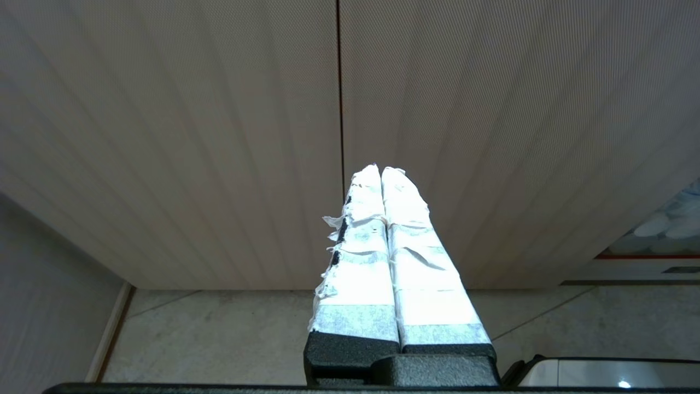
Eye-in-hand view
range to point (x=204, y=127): 34.3 centimetres.
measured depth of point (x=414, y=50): 27.4 centimetres.
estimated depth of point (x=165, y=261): 60.8 centimetres.
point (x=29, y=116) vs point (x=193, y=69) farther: Point (x=29, y=116).
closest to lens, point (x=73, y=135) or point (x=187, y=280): Point (x=73, y=135).
